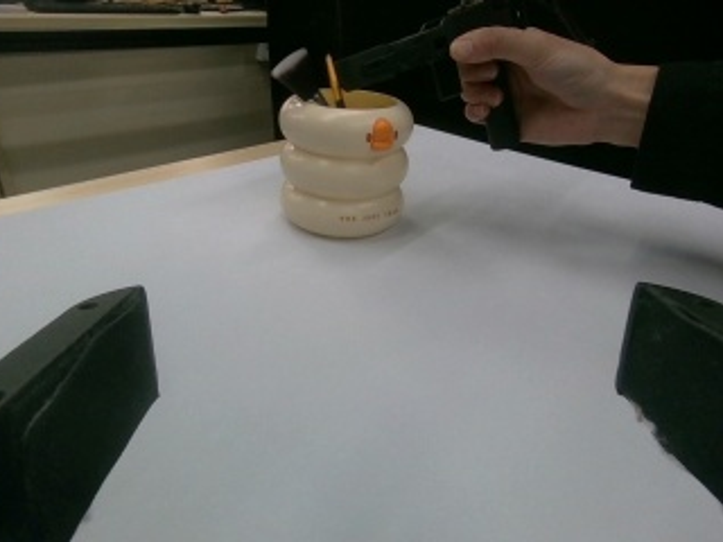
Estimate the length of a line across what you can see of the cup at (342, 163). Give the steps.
Physical size ≈ 9.6 cm
Edge pixels: (281, 163), (407, 163)
Size in the image = 407 − 281 = 126 px
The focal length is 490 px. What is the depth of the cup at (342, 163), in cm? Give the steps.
Distance = focal length × physical size ÷ size in the image = 490 × 9.6 ÷ 126 = 37.3 cm
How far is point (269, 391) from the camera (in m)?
0.236
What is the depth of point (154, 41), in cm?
113.5
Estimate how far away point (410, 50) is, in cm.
34.5
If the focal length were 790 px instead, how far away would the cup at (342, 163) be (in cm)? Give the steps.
Distance = focal length × physical size ÷ size in the image = 790 × 9.6 ÷ 126 = 60.2 cm
